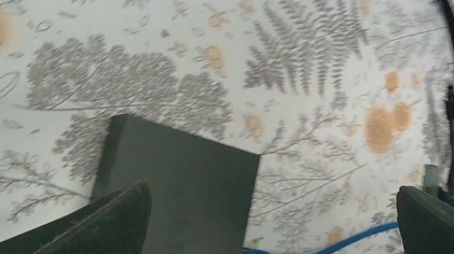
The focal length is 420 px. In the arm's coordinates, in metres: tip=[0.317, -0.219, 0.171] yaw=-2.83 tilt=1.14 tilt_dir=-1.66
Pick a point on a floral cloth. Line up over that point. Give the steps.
Floral cloth: pixel (276, 31)
Going straight down, the gripper lands at: (119, 192)
Offset right in the picture ≈ 0.116 m
Offset up in the picture ≈ 0.129 m
Picture right, in the arm's axes = (cos(yaw), sin(yaw)) = (cos(-2.83), sin(-2.83)) = (-0.952, -0.307)
Picture up, in the arm's axes = (-sin(yaw), cos(yaw)) = (0.307, -0.952)
Move = offset right × picture right + offset up × picture up = 0.116 × (-0.952, -0.307) + 0.129 × (0.307, -0.952) = (-0.071, -0.158) m
New position = tip + move = (0.317, -0.219) + (-0.071, -0.158) = (0.246, -0.377) m
Distance to move = √((-0.071)² + (-0.158)²) = 0.173 m
Lined up to begin with (within 0.02 m)? 0.173 ≥ 0.02, so no
